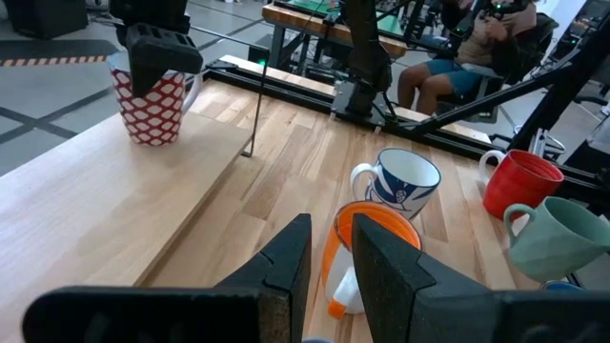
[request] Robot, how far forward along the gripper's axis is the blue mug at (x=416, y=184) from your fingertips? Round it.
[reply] That'd be 29 centimetres.
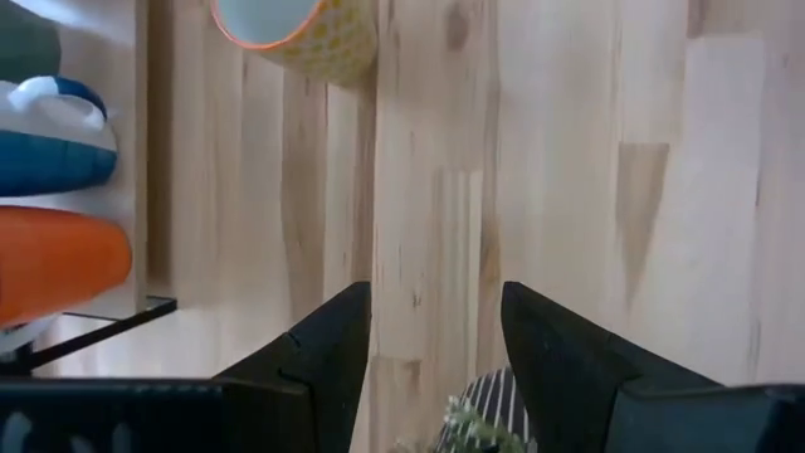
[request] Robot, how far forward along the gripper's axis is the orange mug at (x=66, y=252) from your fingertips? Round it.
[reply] That'd be 17 centimetres.
